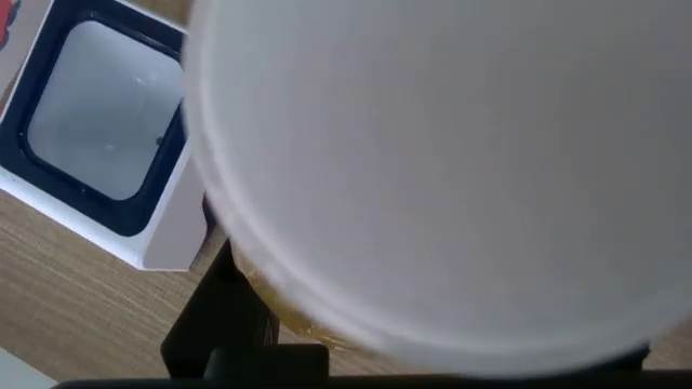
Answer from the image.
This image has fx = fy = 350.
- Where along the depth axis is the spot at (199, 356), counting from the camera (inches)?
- ~2.7 inches
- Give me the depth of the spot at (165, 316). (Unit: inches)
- ~6.7 inches
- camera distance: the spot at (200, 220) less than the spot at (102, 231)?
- No
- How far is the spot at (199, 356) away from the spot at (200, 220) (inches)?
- ~4.3 inches
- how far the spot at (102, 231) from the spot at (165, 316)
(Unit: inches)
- ~2.2 inches
